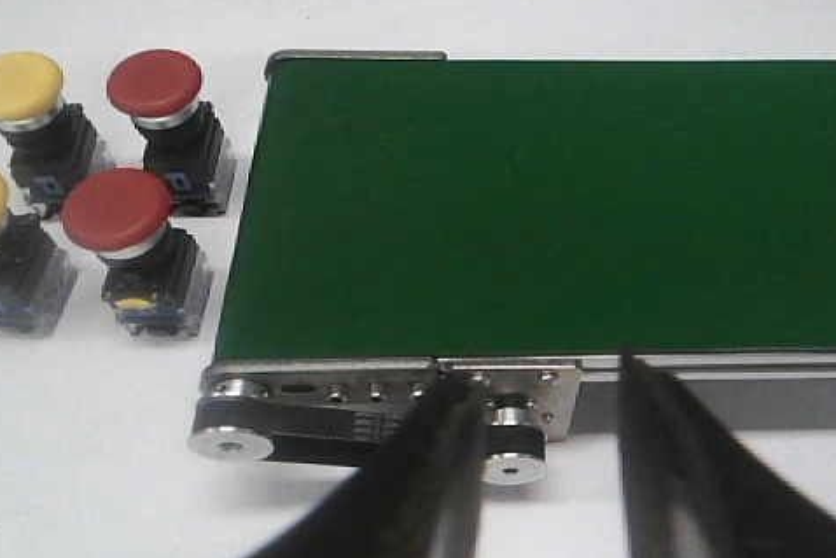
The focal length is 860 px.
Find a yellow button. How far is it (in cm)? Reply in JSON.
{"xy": [25, 79], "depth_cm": 36.9}
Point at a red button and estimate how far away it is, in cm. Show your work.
Pixel: (156, 83)
Opposite edges: (107, 83), (202, 83)
Apparent size = 202 − 107 = 95 px
Real size ≈ 3.9 cm
Distance from the camera = focal length × real size ÷ apparent size = 860 × 3.9 ÷ 95 = 35.3 cm
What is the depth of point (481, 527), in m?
0.343
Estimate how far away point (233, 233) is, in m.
0.420
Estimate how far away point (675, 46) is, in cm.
50.5
